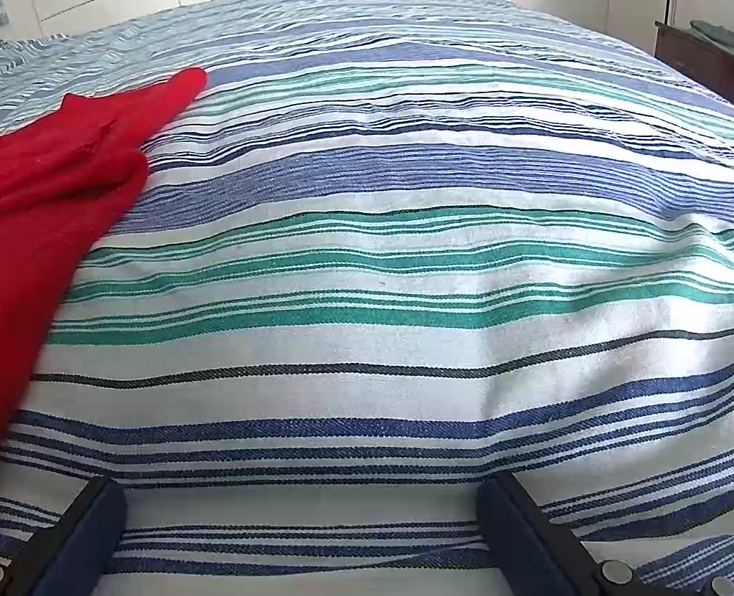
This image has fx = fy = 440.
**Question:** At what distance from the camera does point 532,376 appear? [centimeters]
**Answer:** I'd say 11cm.

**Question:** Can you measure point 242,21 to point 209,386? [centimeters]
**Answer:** About 74cm, straight-line.

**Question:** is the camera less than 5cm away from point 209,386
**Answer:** no

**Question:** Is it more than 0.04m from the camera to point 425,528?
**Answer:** yes

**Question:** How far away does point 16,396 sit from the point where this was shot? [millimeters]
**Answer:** About 100mm.

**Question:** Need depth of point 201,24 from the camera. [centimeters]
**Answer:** Maybe 70cm.

